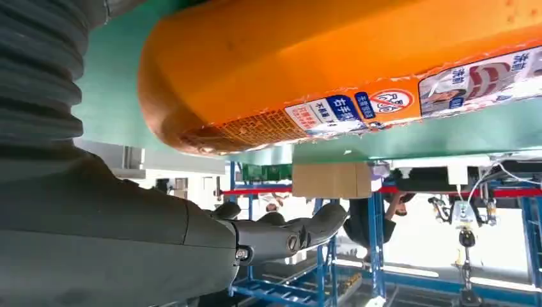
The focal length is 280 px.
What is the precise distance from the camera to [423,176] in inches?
34.05

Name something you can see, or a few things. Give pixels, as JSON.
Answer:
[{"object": "bottle", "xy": [333, 57]}]
